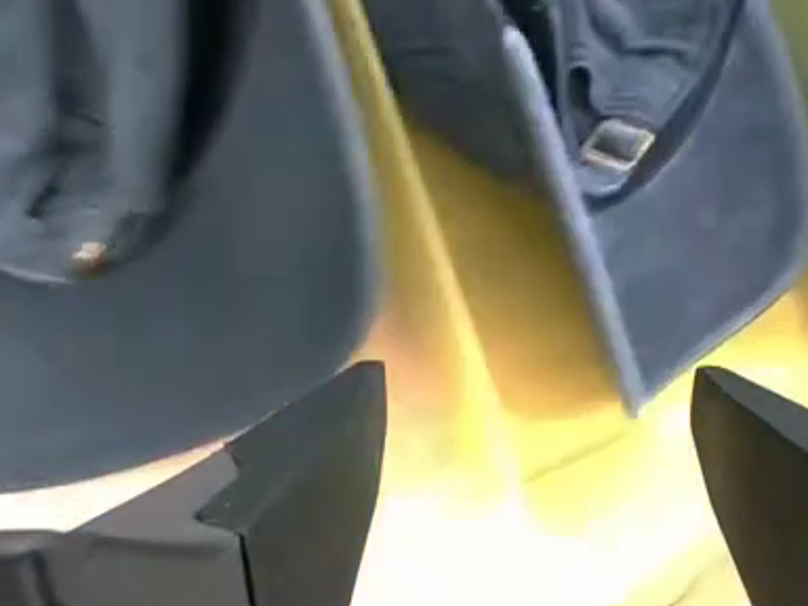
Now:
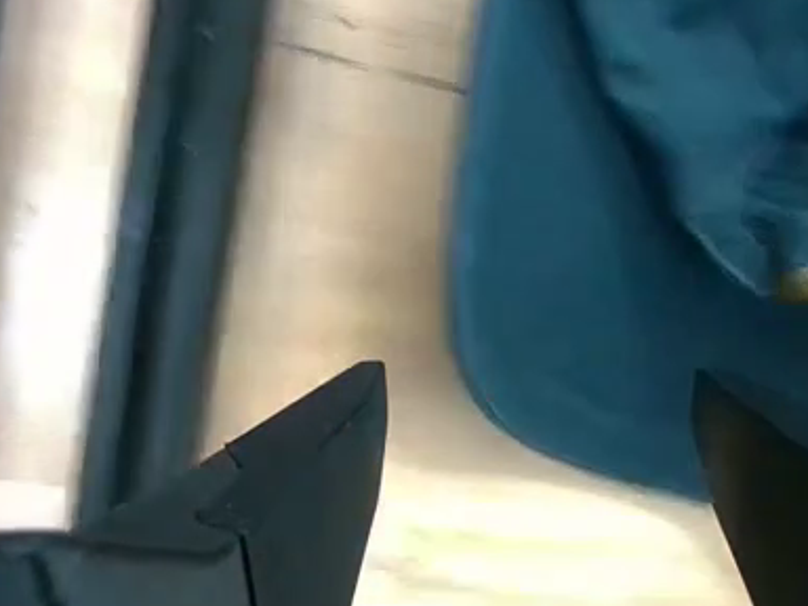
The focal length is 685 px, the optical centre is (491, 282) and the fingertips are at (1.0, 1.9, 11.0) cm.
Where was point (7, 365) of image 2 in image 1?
out of view
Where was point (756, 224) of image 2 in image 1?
[50, 236]
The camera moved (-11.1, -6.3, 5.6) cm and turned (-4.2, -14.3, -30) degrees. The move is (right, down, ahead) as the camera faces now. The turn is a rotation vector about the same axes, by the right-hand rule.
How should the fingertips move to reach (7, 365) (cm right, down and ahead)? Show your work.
Match in image 1: out of view, so can't triangulate
Depth ≈ 13.9 cm
Right of the camera ≈ -10.0 cm
Down from the camera ≈ 1.7 cm
Offset = (right, down, depth) - fingertips = (-10.0, 1.7, 13.9) - (1.0, 1.9, 11.0) = (-11.0, -0.2, 2.9) cm
Between the fingers? no
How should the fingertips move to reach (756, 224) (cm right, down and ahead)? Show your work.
Match in image 1: (50, 236)
Lens distortion: small
Corrected for the turn = (50, 236) rotated by (4.2, 14.3, 30) degrees = (334, 40)
Disparity in x = 334 - 756 = -422 px
Pixels from centre = 334 - 491 = -157 px
Depth = (focal length * move right - pixels from centre * move ahead) / disparity = (685 * (-11.1) - (-157) * 5.6) / (-422) = (-7603.5 - (-879.2)) / (-422) = -6724.3 / (-422) = 15.9 cm
Right of the camera = (x - centre x) * depth / focal length = (756 - 491) * 15.9 / 685 = 6.2 cm
Down from the camera = (y - centre y) * depth / focal length = (224 - 282) * 15.9 / 685 = -1.3 cm
Offset = (right, down, depth) - fingertips = (6.2, -1.3, 15.9) - (1.0, 1.9, 11.0) = (5.2, -3.2, 4.9) cm
Between the fingers? no
